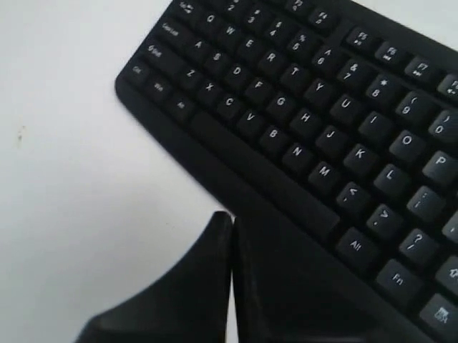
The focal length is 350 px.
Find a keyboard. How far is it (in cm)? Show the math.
Location: (309, 111)
Edge pixels: (280, 217), (419, 33)
Size in pixels = sqrt((419 - 280)^2 + (217 - 33)^2) = 231 px
Real size ≈ 13.1 cm
Distance = focal length * real size / size in pixels = 350 * 13.1 / 231 = 19.8 cm
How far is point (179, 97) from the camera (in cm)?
24.7
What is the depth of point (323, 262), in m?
0.193
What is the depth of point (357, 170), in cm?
19.4
